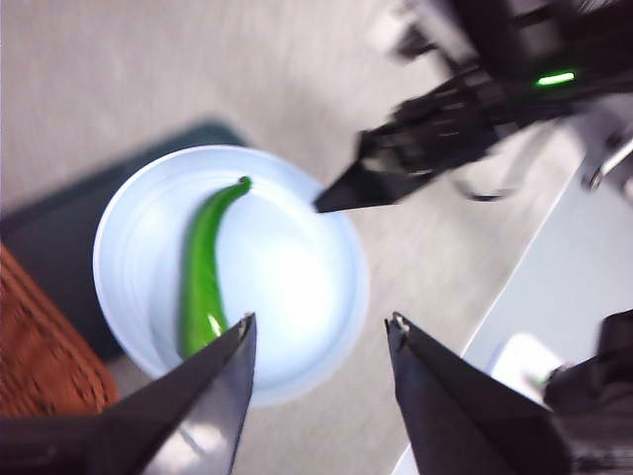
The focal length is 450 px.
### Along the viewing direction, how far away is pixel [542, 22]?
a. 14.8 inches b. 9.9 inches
b

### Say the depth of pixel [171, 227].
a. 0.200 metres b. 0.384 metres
b

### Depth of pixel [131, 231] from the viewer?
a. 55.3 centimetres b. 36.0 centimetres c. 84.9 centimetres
b

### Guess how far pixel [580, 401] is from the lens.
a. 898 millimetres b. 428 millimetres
b

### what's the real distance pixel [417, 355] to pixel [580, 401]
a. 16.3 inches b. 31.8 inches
a

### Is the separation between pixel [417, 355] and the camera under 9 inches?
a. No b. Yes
b

